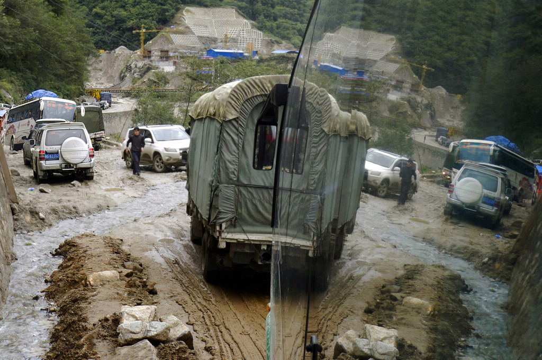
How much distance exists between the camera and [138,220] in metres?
11.9

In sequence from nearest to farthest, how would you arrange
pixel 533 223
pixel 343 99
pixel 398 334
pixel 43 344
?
1. pixel 533 223
2. pixel 398 334
3. pixel 343 99
4. pixel 43 344

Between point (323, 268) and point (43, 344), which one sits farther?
point (43, 344)

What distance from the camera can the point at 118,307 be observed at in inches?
250

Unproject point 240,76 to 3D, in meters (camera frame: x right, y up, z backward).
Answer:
(-2.47, 8.36, -37.09)

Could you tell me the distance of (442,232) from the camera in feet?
3.54

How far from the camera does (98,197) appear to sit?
47.3 feet

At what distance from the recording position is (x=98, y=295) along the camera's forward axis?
6730 mm

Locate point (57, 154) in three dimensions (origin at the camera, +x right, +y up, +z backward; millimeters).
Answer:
(-7291, 869, -15672)

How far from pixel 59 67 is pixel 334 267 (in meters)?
53.1

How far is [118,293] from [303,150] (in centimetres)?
586

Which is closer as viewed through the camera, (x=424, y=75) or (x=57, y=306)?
(x=424, y=75)

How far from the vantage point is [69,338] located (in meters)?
5.73

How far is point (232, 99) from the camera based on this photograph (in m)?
6.85

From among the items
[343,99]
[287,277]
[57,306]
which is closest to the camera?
[343,99]

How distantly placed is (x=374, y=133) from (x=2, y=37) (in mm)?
45047

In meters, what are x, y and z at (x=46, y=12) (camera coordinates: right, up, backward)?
(-22.88, 17.07, -46.75)

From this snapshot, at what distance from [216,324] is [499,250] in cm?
563

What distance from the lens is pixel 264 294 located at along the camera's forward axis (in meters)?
7.32

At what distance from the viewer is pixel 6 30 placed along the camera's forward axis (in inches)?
1497

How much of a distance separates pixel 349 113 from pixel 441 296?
584mm

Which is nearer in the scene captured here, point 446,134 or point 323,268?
point 446,134

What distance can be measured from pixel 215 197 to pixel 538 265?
5966 millimetres
